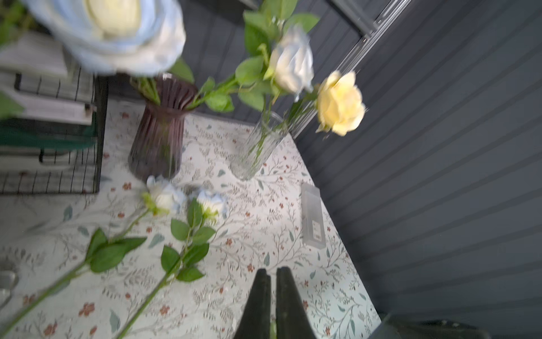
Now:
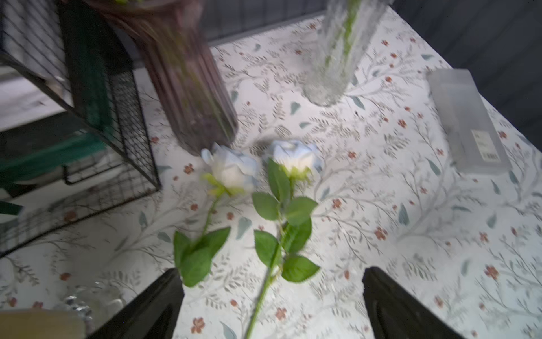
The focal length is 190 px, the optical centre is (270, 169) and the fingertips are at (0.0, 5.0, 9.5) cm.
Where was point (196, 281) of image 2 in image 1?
[102, 269]
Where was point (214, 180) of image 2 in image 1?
[149, 199]
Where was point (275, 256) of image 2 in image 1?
[174, 267]
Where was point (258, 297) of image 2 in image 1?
[150, 295]
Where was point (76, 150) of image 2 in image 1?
[64, 143]
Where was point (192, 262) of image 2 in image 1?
[108, 252]
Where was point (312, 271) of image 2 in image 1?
[199, 277]
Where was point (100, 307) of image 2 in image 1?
out of view
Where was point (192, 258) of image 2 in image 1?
[108, 250]
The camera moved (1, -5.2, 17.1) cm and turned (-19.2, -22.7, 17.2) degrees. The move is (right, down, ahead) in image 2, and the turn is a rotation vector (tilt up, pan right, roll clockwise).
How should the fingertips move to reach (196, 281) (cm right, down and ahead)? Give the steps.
Match in image 1: (102, 269)
Lens distortion: small
Without the rotation = (102, 269) rotated by (19.2, 22.7, -17.2) degrees = (233, 210)
Parallax in y = 210 - 281 = -71 px
Pixels from centre = 210 - 169 = 41 px
Depth = (focal length * move down - pixels from centre * move ahead) / parallax = (190 * (-5.2) - 41 * 17.1) / (-71) = (-988 - 701.1) / (-71) = -1689.1 / (-71) = 23.8 cm
Right of the camera ≈ -9.4 cm
Down from the camera ≈ 13.1 cm
From the fingertips = (right, down, depth) - fingertips = (-9.4, 13.1, 23.8) - (0.0, 5.0, 9.5) = (-9.4, 8.1, 14.3) cm
Would closing now pinch that exact spot? no
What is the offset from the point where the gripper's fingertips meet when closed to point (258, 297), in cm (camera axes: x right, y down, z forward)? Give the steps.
Match in image 1: (150, 295)
Lens distortion: small
Without the rotation = (150, 295) rotated by (19.2, 22.7, -17.2) degrees = (270, 222)
Parallax in y = 222 - 297 = -75 px
Pixels from centre = 222 - 169 = 53 px
Depth = (focal length * move down - pixels from centre * move ahead) / parallax = (190 * (-5.2) - 53 * 17.1) / (-75) = (-988 - 906.3) / (-75) = -1894.3 / (-75) = 25.3 cm
Right of the camera ≈ -1.7 cm
Down from the camera ≈ 16.0 cm
From the fingertips = (right, down, depth) - fingertips = (-1.7, 16.0, 25.3) - (0.0, 5.0, 9.5) = (-1.7, 11.0, 15.8) cm
Would closing now pinch that exact spot? no
